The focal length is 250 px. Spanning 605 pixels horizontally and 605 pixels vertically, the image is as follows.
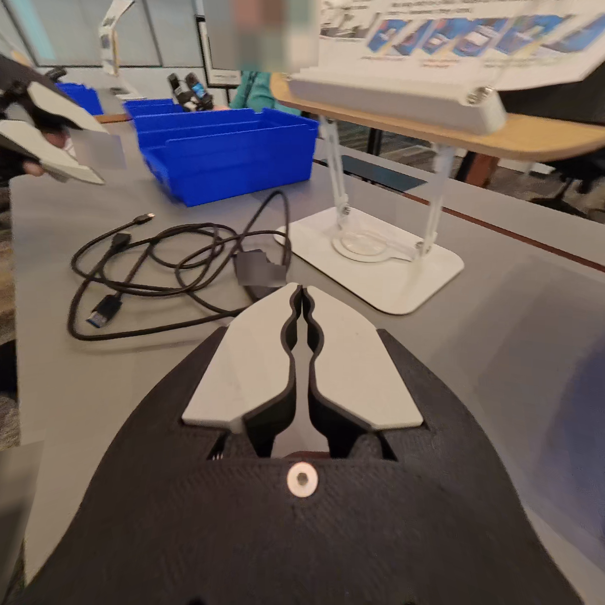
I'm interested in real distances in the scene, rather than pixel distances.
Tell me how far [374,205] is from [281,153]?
7.69 inches

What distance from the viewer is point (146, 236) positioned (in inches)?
14.32

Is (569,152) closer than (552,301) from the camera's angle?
Yes

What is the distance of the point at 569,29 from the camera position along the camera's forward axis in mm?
151

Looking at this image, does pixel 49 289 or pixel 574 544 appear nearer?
pixel 574 544

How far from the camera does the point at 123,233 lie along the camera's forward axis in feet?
1.145

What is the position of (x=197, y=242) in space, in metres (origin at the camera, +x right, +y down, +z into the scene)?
(-0.147, -0.084, 0.356)

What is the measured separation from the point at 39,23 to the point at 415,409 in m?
5.591

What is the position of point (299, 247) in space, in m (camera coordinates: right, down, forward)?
(-0.004, -0.076, 0.348)

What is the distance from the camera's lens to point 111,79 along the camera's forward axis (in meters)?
3.559

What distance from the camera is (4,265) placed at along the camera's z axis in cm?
156.7

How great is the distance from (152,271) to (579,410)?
42.7 cm

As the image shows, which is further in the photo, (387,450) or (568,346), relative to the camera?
(568,346)

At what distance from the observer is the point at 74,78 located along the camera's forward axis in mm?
3375

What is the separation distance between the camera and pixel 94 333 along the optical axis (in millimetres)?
237

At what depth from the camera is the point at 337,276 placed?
11.90 inches

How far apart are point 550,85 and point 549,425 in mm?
227
